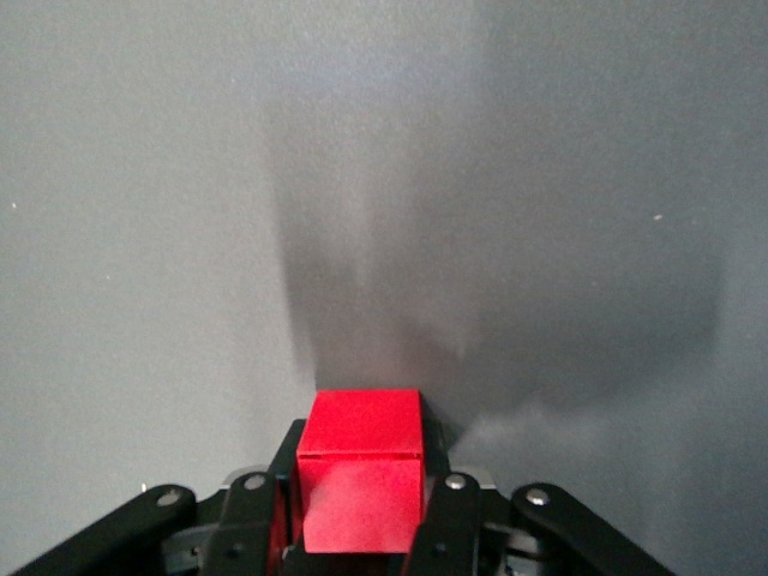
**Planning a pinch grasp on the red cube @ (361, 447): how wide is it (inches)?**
1.3

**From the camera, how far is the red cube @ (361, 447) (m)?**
0.126

